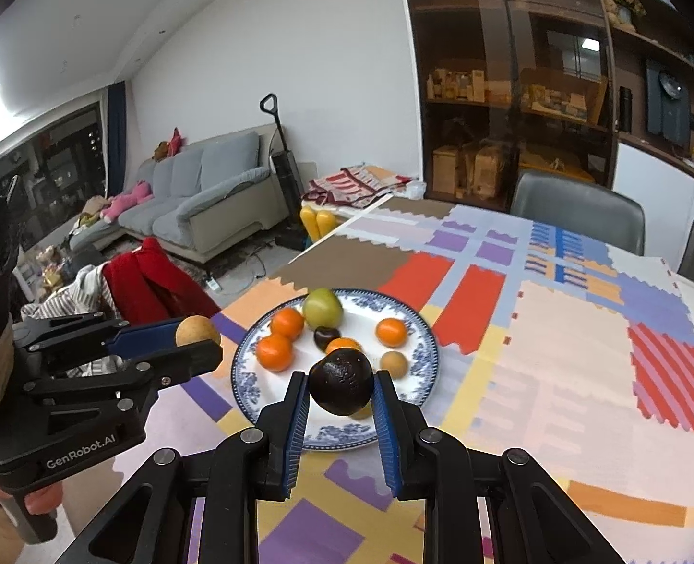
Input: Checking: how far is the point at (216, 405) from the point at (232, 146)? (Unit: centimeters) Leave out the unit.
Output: 229.1
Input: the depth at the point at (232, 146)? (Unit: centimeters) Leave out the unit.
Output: 205.4
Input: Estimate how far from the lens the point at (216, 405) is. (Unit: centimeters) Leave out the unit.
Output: 27.0
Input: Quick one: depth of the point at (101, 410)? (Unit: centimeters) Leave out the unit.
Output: 7.7
